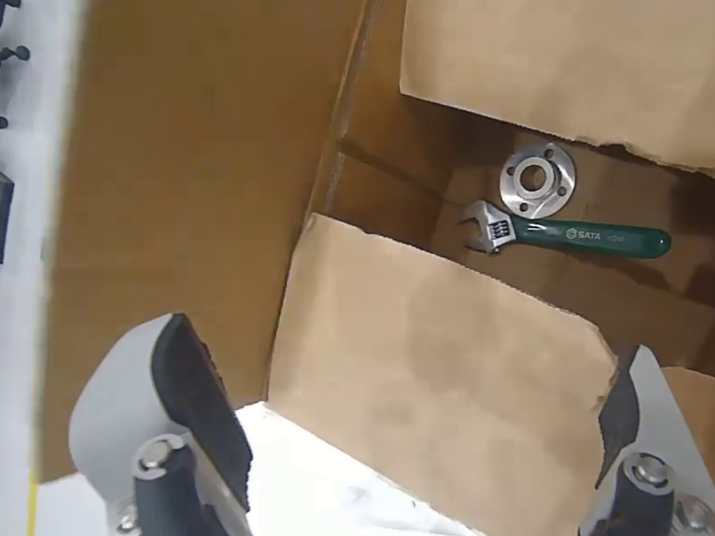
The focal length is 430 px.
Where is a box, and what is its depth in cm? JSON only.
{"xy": [462, 382], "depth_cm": 20.8}
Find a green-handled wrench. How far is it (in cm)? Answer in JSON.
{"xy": [502, 228], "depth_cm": 34.9}
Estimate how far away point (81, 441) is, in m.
0.077
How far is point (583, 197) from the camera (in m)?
0.323
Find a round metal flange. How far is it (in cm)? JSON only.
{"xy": [537, 179], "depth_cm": 32.4}
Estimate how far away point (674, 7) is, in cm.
16.6
